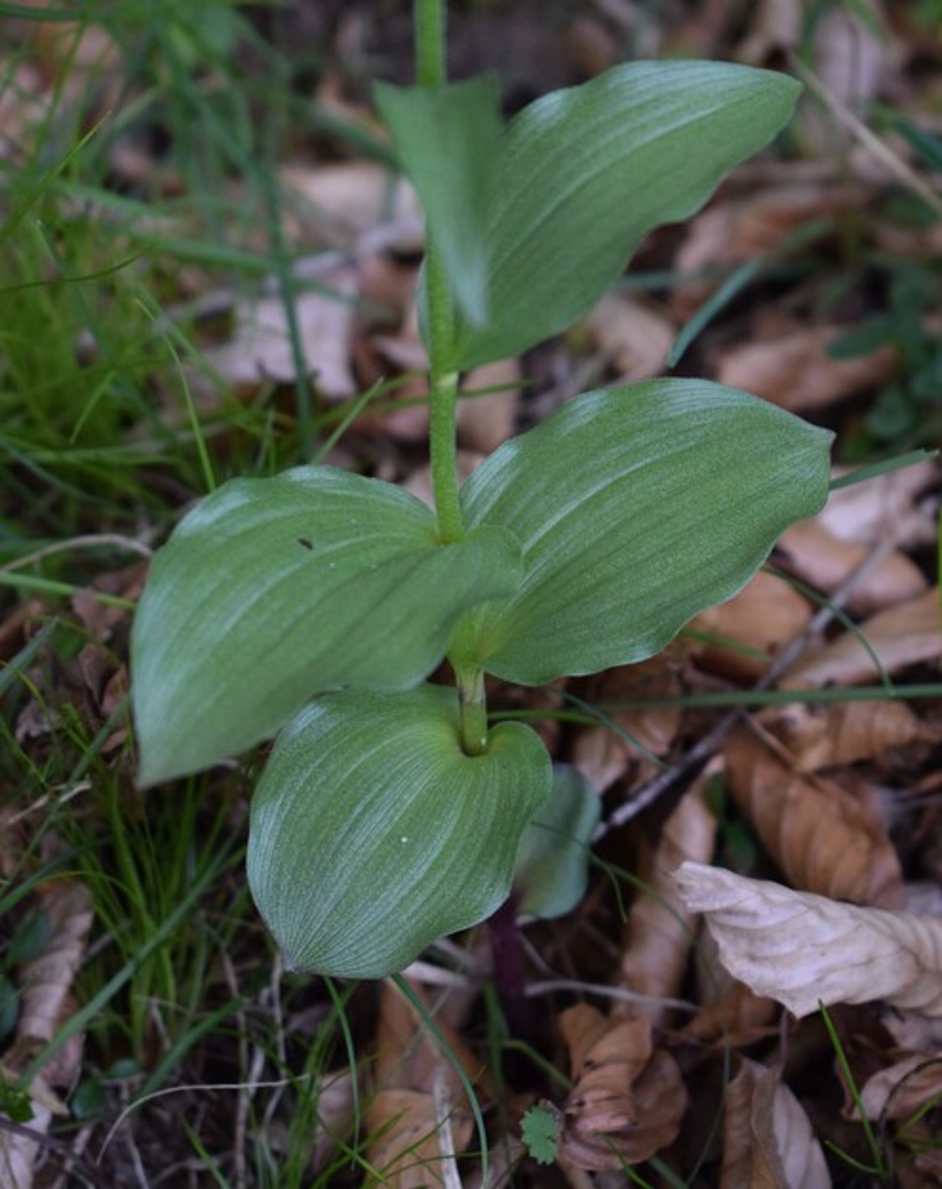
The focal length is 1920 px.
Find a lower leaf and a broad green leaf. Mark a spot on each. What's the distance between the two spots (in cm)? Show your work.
Lower leaf: pixel (385, 828), depth: about 36.7 cm
Broad green leaf: pixel (295, 607), depth: about 33.5 cm
Gap across the image: about 4.5 cm
Depth gap = 36.7 - 33.5 = 3.2 cm
Distance = sqrt(gap across the image^2 + depth gap^2) = sqrt(4.5^2 + 3.2^2) = 5.5 cm
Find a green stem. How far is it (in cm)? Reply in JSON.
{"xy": [472, 712], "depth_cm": 38.2}
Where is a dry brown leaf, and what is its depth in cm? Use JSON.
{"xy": [665, 906], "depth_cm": 42.6}
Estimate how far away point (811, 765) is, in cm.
45.2
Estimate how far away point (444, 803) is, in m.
0.37
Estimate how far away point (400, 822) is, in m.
0.37
